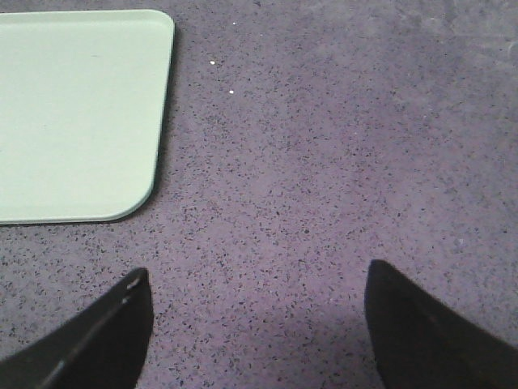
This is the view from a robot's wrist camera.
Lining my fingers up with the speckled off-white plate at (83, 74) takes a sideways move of 17.9 cm left.
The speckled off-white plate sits 40.4 cm from the camera.
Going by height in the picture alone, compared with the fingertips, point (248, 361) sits lower.
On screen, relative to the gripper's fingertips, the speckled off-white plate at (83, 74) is higher.
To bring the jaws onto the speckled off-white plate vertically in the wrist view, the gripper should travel 3.3 cm up.
